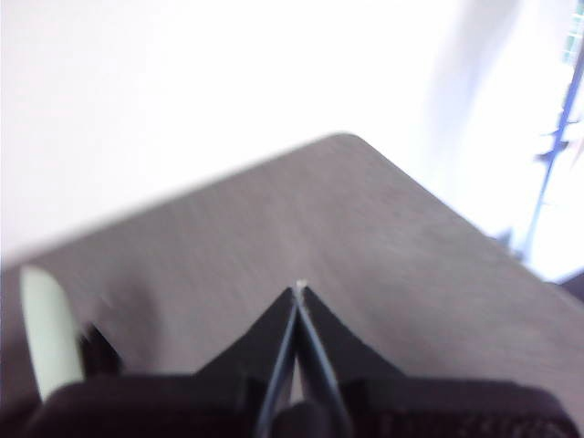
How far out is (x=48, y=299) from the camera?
1.240 feet

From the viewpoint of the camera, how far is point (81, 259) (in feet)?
2.312

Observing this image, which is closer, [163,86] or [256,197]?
[163,86]

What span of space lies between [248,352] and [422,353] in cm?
45.9

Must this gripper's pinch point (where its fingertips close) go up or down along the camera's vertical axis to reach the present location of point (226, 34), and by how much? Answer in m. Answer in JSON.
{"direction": "up", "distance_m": 0.322}

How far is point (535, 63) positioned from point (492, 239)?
21.96 inches

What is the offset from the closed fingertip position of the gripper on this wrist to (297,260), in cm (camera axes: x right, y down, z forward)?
(-0.2, 4.1, 50.3)

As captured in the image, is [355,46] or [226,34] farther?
[355,46]

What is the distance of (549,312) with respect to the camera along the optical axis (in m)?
0.516

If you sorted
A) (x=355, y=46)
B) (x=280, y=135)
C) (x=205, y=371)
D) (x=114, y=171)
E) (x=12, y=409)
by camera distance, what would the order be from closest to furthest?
1. (x=205, y=371)
2. (x=12, y=409)
3. (x=114, y=171)
4. (x=355, y=46)
5. (x=280, y=135)

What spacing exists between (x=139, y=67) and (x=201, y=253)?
12.08 inches

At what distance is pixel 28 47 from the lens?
22.22 inches

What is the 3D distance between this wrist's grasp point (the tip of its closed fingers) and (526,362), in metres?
0.448

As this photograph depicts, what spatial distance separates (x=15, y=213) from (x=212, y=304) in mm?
384

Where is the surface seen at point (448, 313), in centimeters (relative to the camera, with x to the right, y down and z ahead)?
(19.3, 12.4, 53.4)

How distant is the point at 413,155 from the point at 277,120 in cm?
36.2

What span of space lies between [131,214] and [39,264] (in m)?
0.170

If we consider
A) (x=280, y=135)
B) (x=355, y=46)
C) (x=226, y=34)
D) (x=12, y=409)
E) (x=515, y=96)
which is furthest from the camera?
(x=515, y=96)

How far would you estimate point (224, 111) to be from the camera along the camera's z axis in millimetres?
747

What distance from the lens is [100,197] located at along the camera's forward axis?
29.18 inches

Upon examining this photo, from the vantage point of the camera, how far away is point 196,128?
74.2 centimetres

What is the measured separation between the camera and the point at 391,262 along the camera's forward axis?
609 millimetres

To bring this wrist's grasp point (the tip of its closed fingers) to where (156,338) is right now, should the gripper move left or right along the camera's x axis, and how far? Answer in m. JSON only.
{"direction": "left", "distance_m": 0.194}

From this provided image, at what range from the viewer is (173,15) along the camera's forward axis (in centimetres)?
61.6

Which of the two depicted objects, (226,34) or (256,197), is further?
(256,197)

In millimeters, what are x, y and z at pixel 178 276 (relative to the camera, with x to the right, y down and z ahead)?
(-189, 93, 644)

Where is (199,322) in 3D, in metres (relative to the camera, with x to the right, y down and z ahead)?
(-0.139, 0.146, 0.573)
